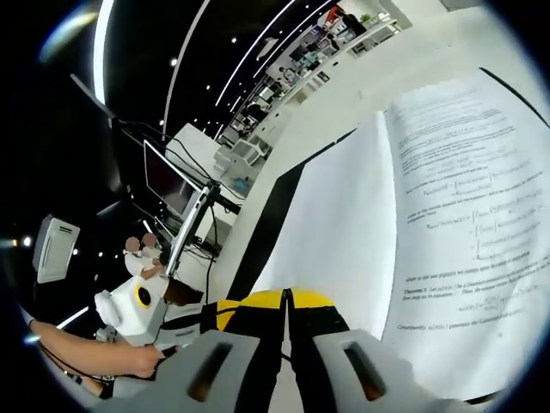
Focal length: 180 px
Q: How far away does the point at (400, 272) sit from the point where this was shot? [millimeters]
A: Around 94 mm.
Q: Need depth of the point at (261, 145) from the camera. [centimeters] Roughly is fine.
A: The depth is 306 cm.
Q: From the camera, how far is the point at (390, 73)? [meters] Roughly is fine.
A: The depth is 0.26 m.
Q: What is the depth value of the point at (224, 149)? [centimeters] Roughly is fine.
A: The point at (224, 149) sits about 358 cm away.
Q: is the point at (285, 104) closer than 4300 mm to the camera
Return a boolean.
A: True
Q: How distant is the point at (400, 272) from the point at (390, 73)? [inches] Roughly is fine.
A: ~16 in
